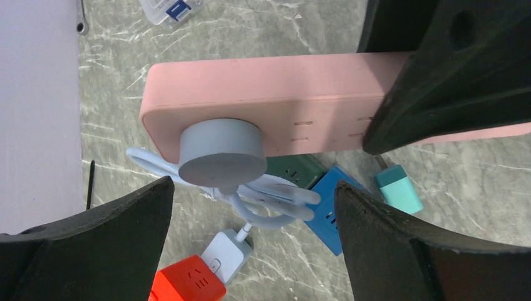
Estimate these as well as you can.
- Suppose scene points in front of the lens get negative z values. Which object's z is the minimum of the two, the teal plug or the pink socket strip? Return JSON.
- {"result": "the teal plug"}
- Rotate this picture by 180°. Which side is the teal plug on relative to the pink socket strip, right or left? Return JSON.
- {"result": "left"}
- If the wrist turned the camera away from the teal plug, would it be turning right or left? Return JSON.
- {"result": "left"}
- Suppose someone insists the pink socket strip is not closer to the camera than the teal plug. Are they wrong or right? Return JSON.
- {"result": "wrong"}
